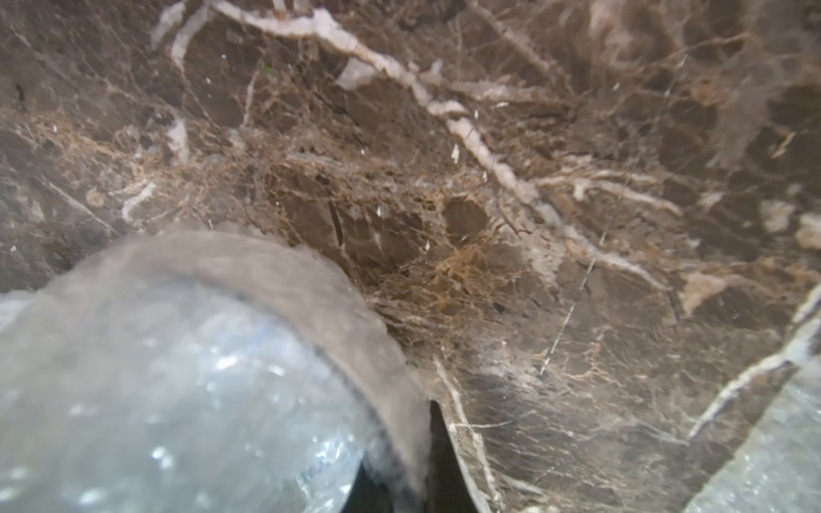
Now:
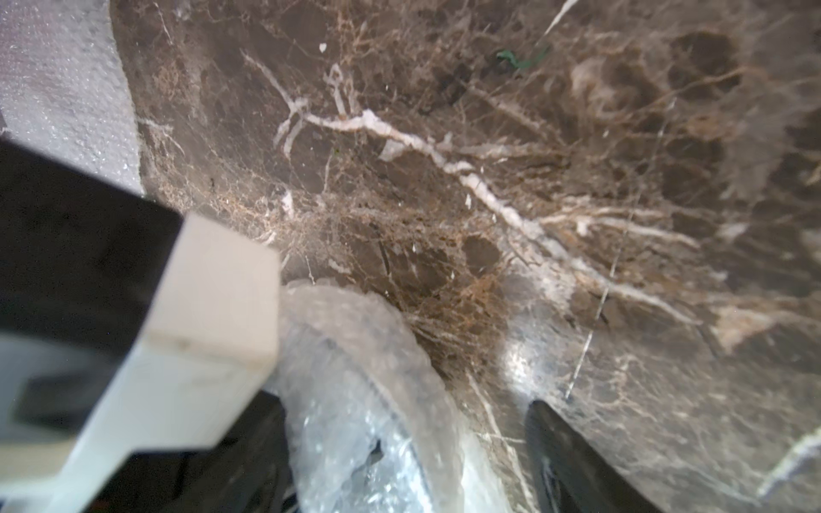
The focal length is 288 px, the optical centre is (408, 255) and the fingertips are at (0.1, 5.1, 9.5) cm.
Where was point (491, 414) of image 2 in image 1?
[459, 401]
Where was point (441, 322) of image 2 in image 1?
[408, 303]
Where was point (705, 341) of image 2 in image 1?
[672, 306]
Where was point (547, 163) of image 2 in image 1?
[552, 113]
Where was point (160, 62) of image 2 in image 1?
out of view
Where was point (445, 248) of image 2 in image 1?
[421, 211]
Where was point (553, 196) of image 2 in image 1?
[553, 154]
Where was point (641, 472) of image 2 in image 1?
[600, 436]
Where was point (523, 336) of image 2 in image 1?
[503, 313]
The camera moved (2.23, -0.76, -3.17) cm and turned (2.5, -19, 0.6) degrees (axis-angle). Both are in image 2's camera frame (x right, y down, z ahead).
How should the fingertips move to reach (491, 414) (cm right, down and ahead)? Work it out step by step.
Same point in image 1: (459, 401)
Lens distortion: small
Corrected for the turn = (459, 401) rotated by (-2.5, 19, -0.6) degrees = (573, 436)
Parallax in x = 573 - 491 = 82 px
Pixels from centre = 573 - 408 = 165 px
Depth = (focal length * move right - pixels from centre * move ahead) / parallax = (288 * 2.23 - 165 * (-3.17)) / 82 = (642.24 - (-523.05)) / 82 = 1165.29 / 82 = 14.2 cm
Right of the camera: about 4.0 cm
Down from the camera: about 7.4 cm
From the fingertips = (right, down, depth) - fingertips = (4.0, 7.4, 14.2) - (0.1, 5.1, 9.5) = (3.9, 2.3, 4.7) cm
Would the fingertips close on that exact spot? no
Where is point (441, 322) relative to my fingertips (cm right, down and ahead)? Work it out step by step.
Same point in image 1: (408, 303)
Lens distortion: small
Corrected for the turn = (408, 303) rotated by (-2.5, 19, -0.6) degrees = (508, 319)
Parallax in x = 508 - 441 = 67 px
Pixels from centre = 508 - 408 = 100 px
Depth = (focal length * move right - pixels from centre * move ahead) / parallax = (288 * 2.23 - 100 * (-3.17)) / 67 = (642.24 - (-317)) / 67 = 959.24 / 67 = 14.3 cm
Right of the camera: about 1.6 cm
Down from the camera: about 3.1 cm
From the fingertips = (right, down, depth) - fingertips = (1.6, 3.1, 14.3) - (0.1, 5.1, 9.5) = (1.5, -2.0, 4.8) cm
Would the fingertips close on that exact spot? no
